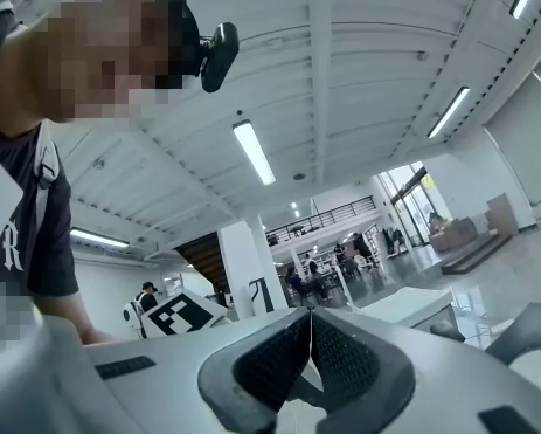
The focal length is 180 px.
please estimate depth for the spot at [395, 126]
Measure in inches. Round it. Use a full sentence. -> Along the camera's viewing axis, the spot at [395, 126] is 94 inches out.
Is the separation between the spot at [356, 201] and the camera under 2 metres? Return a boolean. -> false
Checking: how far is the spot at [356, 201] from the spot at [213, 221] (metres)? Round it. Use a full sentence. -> Measured point to point, the spot at [356, 201] and the spot at [213, 221] are 3.61 metres apart.
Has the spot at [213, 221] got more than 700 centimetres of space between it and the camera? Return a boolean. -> false
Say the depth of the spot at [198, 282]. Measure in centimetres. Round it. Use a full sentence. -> From the lens, the spot at [198, 282] is about 502 centimetres away.
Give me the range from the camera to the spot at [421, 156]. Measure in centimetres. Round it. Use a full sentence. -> The depth of the spot at [421, 156] is 311 centimetres.
